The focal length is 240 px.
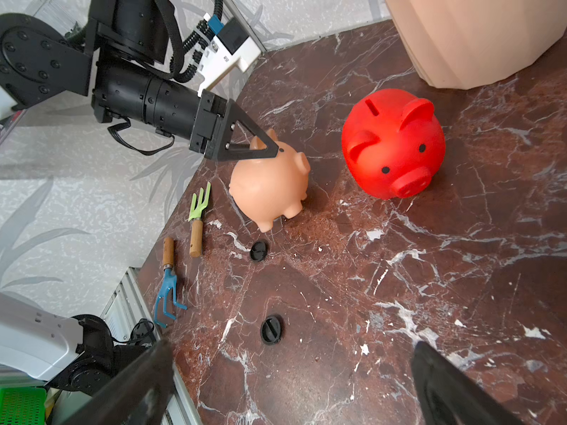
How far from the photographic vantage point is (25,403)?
578 mm

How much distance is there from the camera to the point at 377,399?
0.771ft

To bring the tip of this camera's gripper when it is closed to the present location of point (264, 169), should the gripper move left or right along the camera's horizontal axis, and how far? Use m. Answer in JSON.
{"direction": "left", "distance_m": 0.028}

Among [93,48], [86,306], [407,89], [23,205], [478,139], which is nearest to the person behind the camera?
[93,48]

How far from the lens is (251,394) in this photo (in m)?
0.320

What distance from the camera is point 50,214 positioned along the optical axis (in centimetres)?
56.8

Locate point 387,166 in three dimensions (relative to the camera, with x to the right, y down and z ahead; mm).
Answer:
(104, -42, 235)

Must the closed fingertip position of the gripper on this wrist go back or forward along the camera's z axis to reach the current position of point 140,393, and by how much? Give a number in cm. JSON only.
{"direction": "back", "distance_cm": 1.8}

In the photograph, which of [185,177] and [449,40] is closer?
[449,40]

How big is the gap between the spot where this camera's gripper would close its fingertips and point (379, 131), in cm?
20.8

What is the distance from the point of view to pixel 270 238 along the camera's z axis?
0.410 metres

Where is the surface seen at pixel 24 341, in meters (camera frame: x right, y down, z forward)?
(-0.331, 0.154, 0.312)

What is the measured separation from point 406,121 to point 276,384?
1.052ft

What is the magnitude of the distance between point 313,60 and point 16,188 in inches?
27.38

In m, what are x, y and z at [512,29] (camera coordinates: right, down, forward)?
(0.219, -0.162, 0.223)

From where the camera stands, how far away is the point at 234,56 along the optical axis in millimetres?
281

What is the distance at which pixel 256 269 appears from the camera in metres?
0.403

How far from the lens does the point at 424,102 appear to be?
20.5 cm

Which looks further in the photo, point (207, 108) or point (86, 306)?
point (86, 306)

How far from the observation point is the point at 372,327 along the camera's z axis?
0.864 feet

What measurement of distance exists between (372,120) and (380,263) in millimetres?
153

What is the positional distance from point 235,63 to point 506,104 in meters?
0.317

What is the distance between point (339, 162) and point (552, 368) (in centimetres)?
30.2

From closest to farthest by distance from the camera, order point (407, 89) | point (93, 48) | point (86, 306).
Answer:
point (93, 48), point (407, 89), point (86, 306)

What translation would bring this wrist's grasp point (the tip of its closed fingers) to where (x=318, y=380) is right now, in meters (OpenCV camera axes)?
(0.037, 0.132, 0.181)

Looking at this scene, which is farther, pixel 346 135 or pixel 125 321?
pixel 125 321

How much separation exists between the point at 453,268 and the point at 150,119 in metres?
0.366
